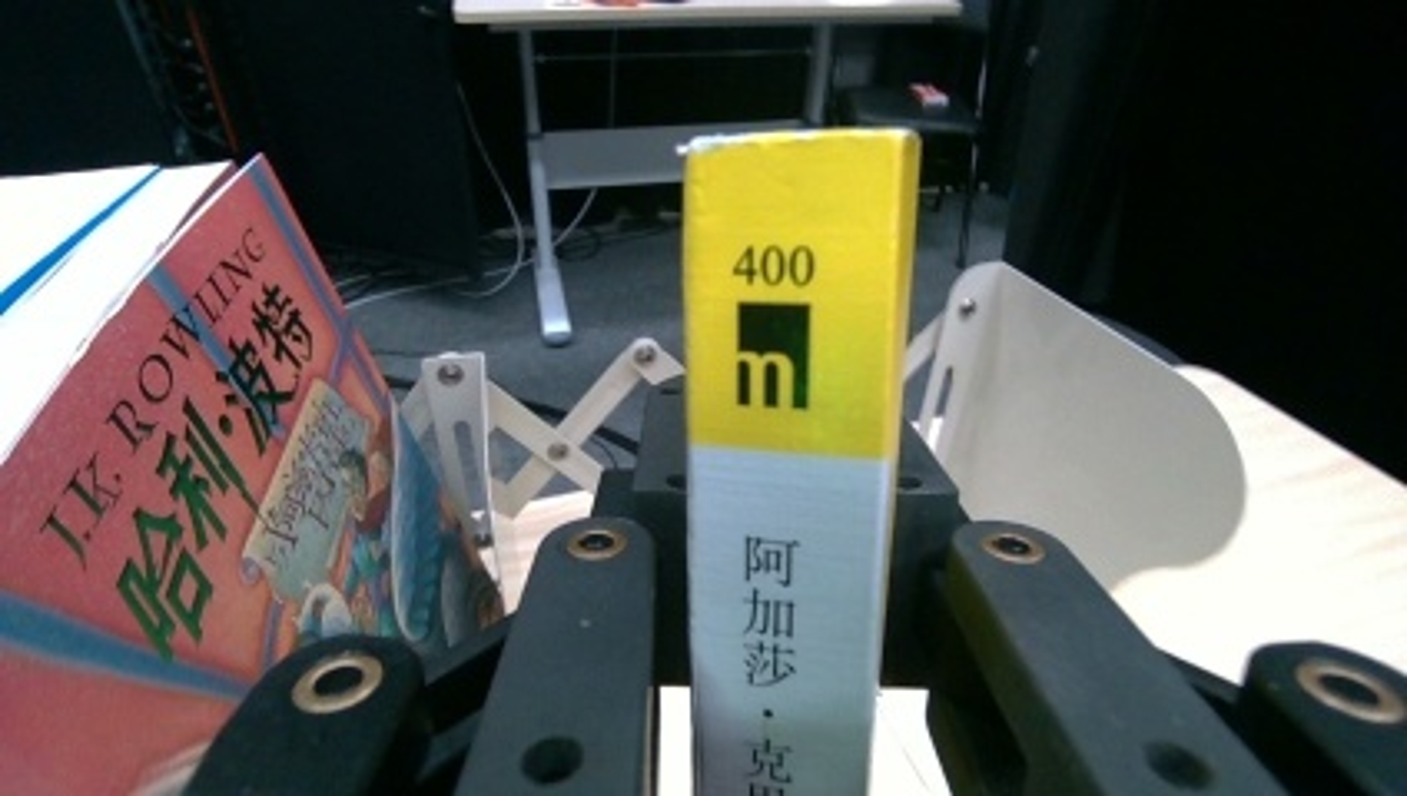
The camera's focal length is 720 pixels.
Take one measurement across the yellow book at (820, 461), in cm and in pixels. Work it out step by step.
True span ≈ 1.8 cm
Endpoints: (688, 461), (894, 461)
Apparent span = 894 - 688 = 206 px
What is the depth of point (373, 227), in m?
1.763
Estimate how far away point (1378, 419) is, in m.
1.040
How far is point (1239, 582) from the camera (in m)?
0.398
